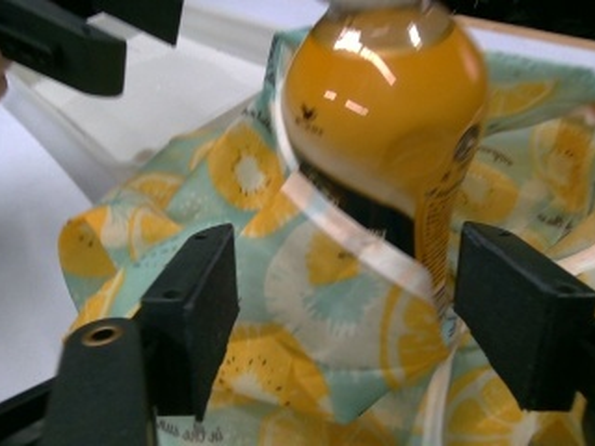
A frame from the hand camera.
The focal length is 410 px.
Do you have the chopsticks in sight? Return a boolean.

False

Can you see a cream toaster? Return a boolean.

False

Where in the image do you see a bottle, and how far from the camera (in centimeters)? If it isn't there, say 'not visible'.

column 383, row 103, 9.6cm

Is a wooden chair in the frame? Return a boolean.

False

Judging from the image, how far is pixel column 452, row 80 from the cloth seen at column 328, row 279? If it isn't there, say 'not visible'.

6.7cm

